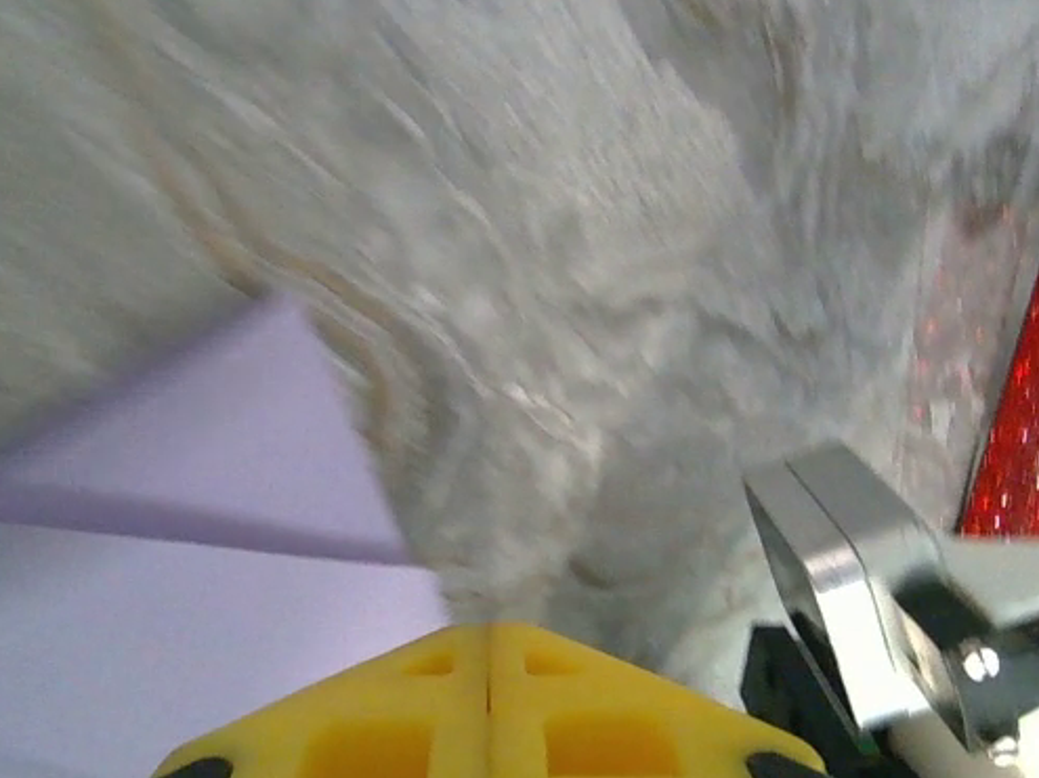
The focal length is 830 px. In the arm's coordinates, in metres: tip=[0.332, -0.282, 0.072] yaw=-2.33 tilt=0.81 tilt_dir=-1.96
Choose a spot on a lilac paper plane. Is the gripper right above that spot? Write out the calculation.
Lilac paper plane: at (229, 447)
Going straight down, the gripper lands at: (238, 531)
Offset right in the image ≈ 0.000 m
Offset up in the image ≈ 0.015 m
Image right, in the arm's axes = (cos(yaw), sin(yaw)) = (cos(-2.33), sin(-2.33)) = (-0.688, -0.725)
Image up, in the arm's axes = (-sin(yaw), cos(yaw)) = (0.725, -0.688)
Move = offset right · image right + offset up · image up = 0.000 · (-0.688, -0.725) + 0.015 · (0.725, -0.688) = (0.011, -0.010) m
Goal = tip + move = (0.332, -0.282) + (0.011, -0.010) = (0.343, -0.292) m
Length of the move = √(0.011² + (-0.010)²) = 0.015 m
Lined up (within 0.02 m)? 0.015 < 0.02, so yes
